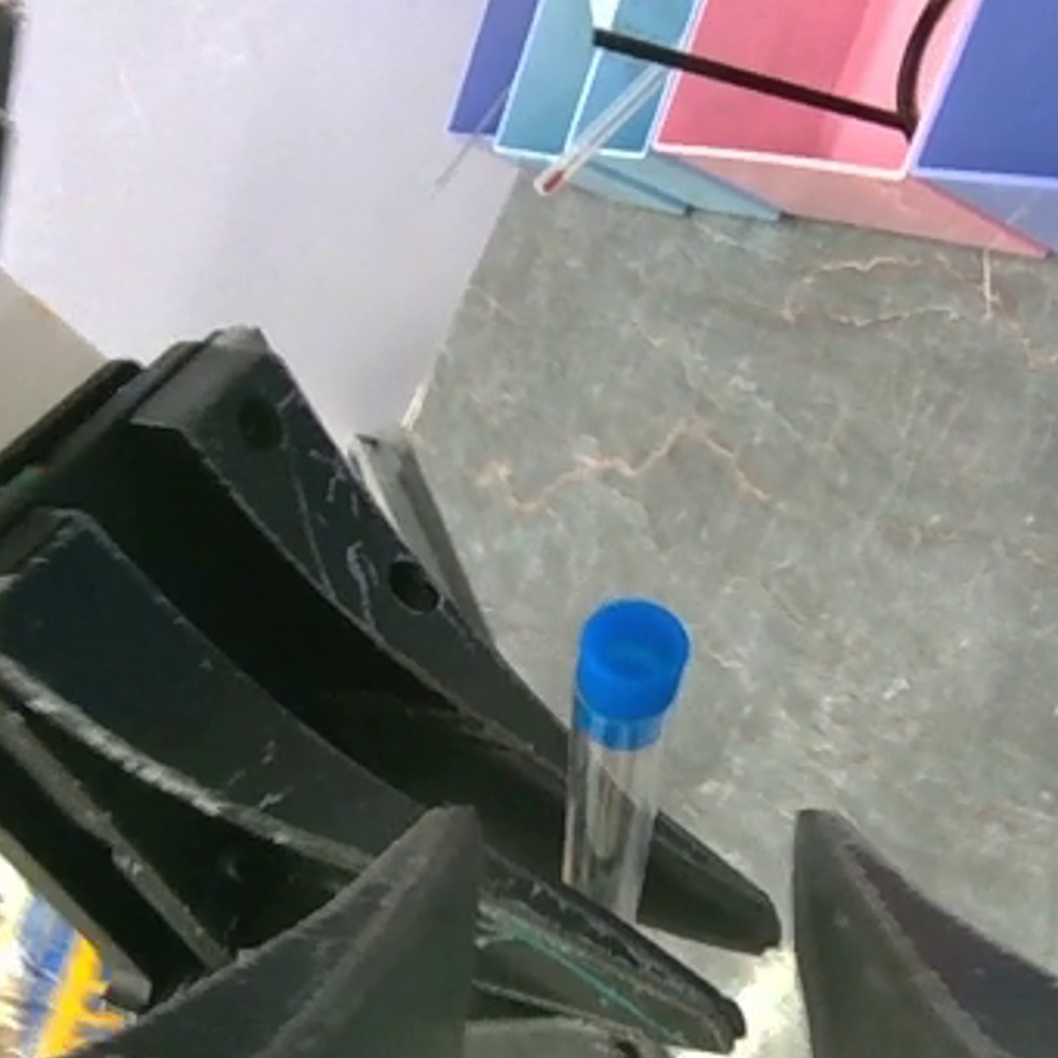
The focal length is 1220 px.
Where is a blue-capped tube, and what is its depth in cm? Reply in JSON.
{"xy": [634, 653], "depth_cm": 13.9}
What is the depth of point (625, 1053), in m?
0.511
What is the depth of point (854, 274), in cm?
46.6
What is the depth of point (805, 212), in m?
0.480
